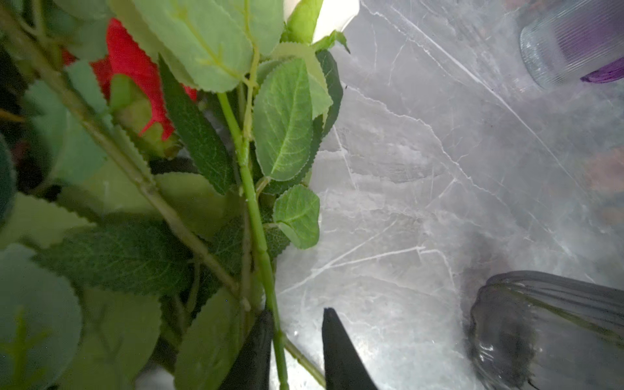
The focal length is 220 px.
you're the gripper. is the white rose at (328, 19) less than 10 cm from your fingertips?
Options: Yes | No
No
